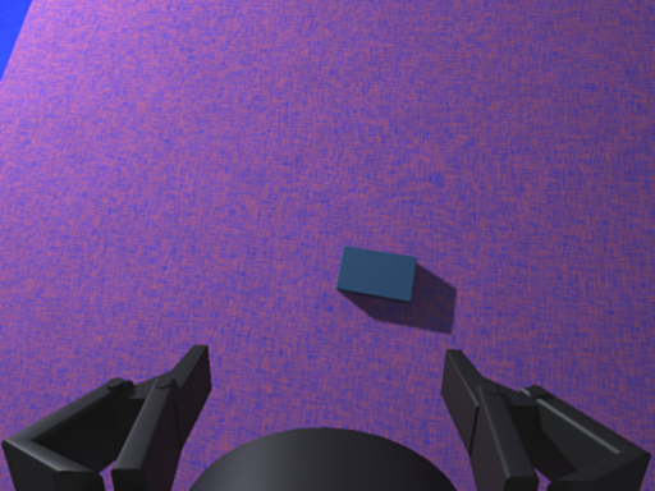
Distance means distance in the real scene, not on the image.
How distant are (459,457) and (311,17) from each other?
0.647 m

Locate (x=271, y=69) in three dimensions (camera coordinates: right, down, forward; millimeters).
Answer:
(-87, -274, 558)

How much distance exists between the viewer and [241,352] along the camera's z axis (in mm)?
458

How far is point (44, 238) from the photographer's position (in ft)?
1.775

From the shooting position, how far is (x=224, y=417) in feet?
1.448

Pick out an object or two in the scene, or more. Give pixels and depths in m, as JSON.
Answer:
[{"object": "box", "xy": [376, 274], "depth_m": 0.431}]

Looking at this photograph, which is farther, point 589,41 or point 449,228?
point 589,41

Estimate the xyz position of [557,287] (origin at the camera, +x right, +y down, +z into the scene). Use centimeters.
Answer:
(27.2, 4.9, 42.5)

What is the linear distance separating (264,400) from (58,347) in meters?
0.303

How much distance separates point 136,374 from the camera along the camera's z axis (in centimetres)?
47.0

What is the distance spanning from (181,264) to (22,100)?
1.434ft

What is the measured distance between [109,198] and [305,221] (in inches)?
12.06

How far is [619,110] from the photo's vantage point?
18.35 inches

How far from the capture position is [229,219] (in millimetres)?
506

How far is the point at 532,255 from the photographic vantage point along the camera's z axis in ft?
1.435

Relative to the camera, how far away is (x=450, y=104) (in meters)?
0.502

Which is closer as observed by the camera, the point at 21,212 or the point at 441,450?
the point at 441,450
